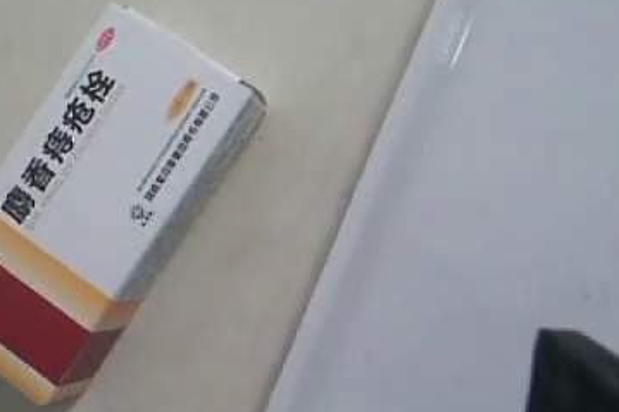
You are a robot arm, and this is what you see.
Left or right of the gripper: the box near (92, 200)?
left
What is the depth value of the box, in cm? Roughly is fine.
28 cm
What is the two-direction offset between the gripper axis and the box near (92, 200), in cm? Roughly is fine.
5 cm to the left, 4 cm down
